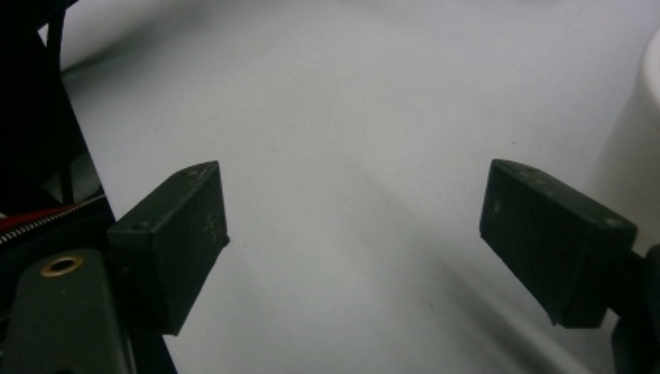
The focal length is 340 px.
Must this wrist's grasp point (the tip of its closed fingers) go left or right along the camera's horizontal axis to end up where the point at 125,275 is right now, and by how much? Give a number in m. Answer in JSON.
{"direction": "left", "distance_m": 0.049}

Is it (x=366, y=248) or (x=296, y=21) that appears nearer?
(x=366, y=248)

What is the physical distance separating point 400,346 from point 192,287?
87mm

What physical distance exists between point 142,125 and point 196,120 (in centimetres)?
5.2

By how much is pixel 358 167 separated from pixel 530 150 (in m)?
0.080

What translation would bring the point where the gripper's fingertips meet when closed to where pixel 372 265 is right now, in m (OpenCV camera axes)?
(0.010, 0.028, 0.037)

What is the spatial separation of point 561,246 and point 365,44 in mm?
191

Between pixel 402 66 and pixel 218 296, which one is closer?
pixel 218 296

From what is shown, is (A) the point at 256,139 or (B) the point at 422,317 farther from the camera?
(A) the point at 256,139

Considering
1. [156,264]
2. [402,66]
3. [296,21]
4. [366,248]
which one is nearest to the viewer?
[156,264]

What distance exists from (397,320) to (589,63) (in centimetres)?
15.8

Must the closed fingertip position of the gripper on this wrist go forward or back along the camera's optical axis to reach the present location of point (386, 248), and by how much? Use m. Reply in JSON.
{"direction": "forward", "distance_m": 0.039}

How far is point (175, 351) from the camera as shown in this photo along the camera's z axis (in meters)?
0.157

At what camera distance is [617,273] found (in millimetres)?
67

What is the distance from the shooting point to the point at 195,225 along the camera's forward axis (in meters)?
0.082

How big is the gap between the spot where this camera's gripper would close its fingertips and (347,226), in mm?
52

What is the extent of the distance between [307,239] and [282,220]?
0.74 inches

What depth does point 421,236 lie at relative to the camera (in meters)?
0.149

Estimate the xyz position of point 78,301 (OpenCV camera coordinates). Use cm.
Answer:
(-4.2, 1.9, 5.6)

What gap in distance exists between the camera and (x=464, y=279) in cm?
13.5

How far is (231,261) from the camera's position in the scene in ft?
0.569

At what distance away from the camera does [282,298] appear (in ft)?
0.507

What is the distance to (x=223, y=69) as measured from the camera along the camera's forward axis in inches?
10.45

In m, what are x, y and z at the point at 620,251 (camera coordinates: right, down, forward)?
(0.058, 0.013, 0.066)

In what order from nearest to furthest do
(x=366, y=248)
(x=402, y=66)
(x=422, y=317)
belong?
(x=422, y=317) < (x=366, y=248) < (x=402, y=66)

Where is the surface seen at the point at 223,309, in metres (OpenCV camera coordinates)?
(-0.051, 0.058, 0.161)

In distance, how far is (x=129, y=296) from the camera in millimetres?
67
